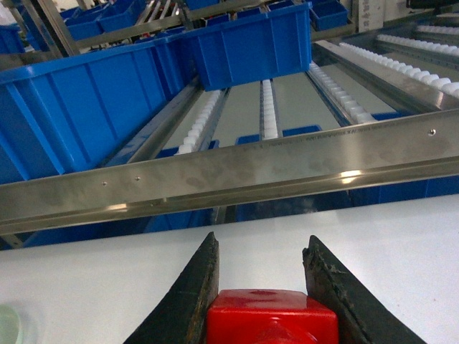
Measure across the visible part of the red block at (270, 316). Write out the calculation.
Real size ≈ 3.3 cm
Opposite edges: (207, 316), (336, 316)
Size in the image = 336 - 207 = 129 px
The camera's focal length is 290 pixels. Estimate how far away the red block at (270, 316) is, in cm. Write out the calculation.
Distance from the camera = focal length * real size / size in the image = 290 * 3.3 / 129 = 7.4 cm
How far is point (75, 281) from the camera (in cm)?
50.2
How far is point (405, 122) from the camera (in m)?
0.360
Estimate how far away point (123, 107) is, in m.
0.593
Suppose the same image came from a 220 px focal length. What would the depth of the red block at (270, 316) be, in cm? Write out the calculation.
Distance from the camera = focal length * real size / size in the image = 220 * 3.3 / 129 = 5.6 cm
